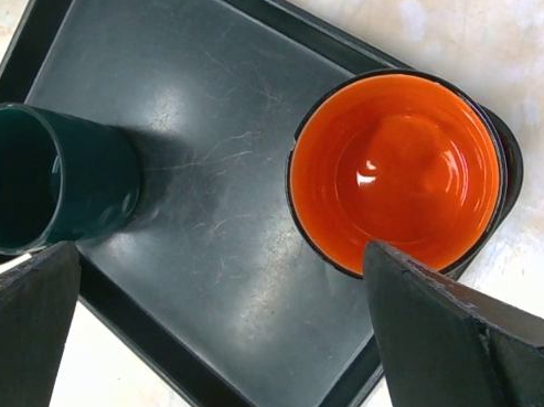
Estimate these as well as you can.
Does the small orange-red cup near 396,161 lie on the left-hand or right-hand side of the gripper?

Right

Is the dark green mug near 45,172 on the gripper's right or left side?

Left

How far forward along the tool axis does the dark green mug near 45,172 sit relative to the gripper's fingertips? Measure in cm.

Roughly 15.1 cm

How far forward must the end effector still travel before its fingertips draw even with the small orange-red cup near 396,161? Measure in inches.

Roughly 4.1 in

